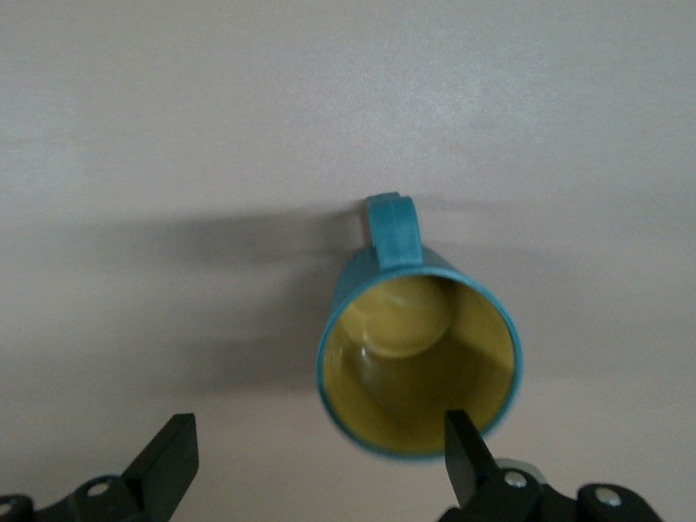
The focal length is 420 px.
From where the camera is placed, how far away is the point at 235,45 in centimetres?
22.0

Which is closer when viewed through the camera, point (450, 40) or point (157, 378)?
point (450, 40)

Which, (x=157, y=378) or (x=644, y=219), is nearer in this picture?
(x=644, y=219)

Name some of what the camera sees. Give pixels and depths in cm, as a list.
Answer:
- cup (419, 364): 24.1 cm

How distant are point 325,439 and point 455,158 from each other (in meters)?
0.191

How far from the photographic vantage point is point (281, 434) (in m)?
0.270

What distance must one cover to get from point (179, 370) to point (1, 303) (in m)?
0.114

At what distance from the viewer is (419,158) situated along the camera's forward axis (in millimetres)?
232

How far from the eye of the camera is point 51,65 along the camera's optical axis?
224 millimetres

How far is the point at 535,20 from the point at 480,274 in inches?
5.41

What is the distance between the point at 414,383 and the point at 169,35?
0.747 feet

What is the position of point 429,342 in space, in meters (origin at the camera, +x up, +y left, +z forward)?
(-0.047, -0.046, 0.248)

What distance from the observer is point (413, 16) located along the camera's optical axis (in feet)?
0.710

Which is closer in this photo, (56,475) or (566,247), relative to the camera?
(566,247)

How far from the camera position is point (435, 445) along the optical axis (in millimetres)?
184

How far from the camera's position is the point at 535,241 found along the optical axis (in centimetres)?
24.1

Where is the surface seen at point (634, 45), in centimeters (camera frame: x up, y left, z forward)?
(11.4, -14.8, 21.8)

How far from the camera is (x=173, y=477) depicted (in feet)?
0.419
